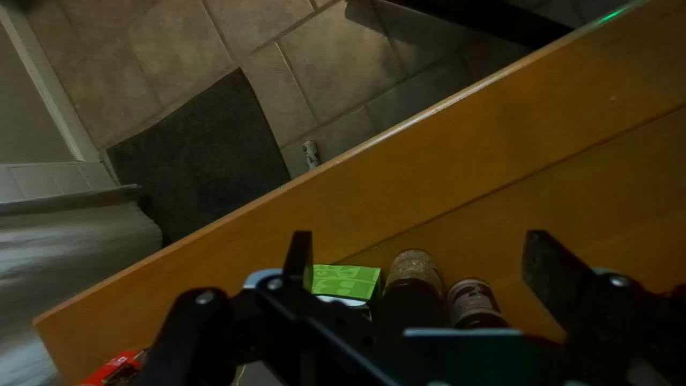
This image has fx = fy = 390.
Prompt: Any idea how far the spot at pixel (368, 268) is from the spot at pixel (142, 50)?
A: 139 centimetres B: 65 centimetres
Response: A: 139 centimetres

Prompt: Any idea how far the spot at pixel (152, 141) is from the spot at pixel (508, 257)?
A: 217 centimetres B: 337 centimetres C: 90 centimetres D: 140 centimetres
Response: D: 140 centimetres

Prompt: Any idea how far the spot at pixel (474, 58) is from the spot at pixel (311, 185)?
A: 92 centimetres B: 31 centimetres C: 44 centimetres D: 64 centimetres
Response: A: 92 centimetres

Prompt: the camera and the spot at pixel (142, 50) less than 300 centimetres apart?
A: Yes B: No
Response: A: Yes

